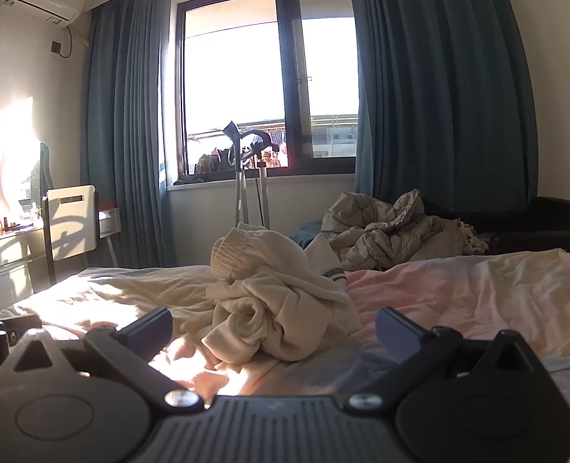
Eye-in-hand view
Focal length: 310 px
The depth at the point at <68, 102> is 1.66 m.
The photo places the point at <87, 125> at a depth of 1.82 m.
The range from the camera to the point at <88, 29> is 1.68 m.
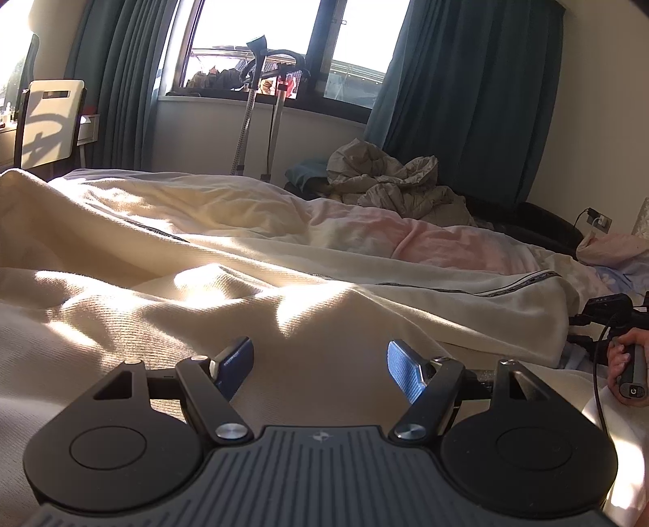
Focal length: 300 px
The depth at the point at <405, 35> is 1.21 m.
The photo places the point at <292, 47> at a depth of 1.42 m.
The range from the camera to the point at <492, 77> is 1.33 m.
